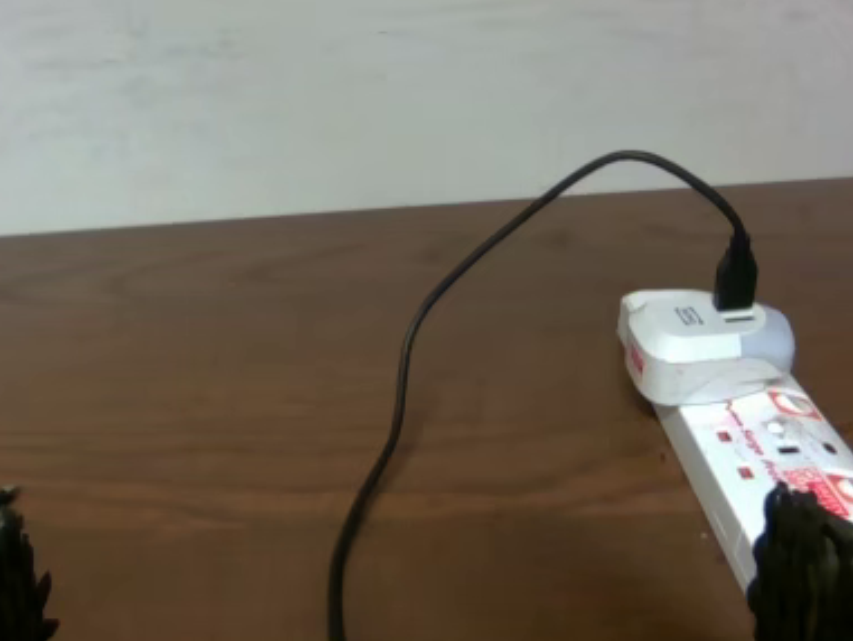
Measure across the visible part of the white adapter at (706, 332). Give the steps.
True span ~ 5.2 cm
Endpoints: (706, 294), (706, 402)
Span in pixels = 402 - 294 = 108 px
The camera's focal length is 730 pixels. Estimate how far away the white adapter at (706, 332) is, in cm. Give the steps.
Depth = focal length * true span / span in pixels = 730 * 5.2 / 108 = 35.1 cm
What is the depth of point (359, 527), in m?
0.321
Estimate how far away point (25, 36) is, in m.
0.555
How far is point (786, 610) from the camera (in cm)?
8.3
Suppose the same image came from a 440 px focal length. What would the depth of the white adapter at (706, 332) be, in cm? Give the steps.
Depth = focal length * true span / span in pixels = 440 * 5.2 / 108 = 21.2 cm
